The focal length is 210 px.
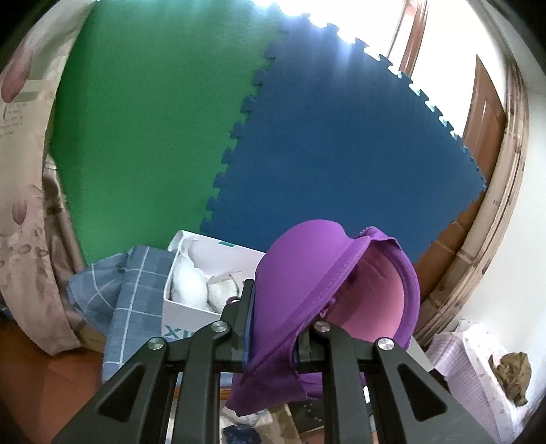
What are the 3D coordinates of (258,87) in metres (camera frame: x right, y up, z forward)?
(-0.030, 0.341, 0.414)

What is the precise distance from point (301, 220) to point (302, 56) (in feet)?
1.53

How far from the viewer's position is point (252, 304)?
0.322ft

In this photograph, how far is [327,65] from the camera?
1.223 feet

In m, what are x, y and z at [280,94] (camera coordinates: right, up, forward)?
(0.021, 0.325, 0.422)

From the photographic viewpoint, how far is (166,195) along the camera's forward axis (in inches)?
21.25

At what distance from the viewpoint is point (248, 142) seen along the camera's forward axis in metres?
0.50

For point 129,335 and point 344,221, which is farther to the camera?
point 344,221

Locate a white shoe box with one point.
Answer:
(204, 270)

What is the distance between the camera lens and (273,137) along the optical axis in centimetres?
49.1

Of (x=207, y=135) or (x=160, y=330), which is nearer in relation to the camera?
(x=160, y=330)

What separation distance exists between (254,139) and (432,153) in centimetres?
59.5

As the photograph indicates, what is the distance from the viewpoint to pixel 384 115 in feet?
1.48

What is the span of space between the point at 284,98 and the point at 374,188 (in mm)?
376

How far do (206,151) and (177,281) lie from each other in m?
0.33

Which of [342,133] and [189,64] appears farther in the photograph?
[342,133]

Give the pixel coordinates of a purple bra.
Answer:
(307, 274)

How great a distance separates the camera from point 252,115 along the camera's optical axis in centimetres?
45.4

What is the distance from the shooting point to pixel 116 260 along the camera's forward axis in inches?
20.41
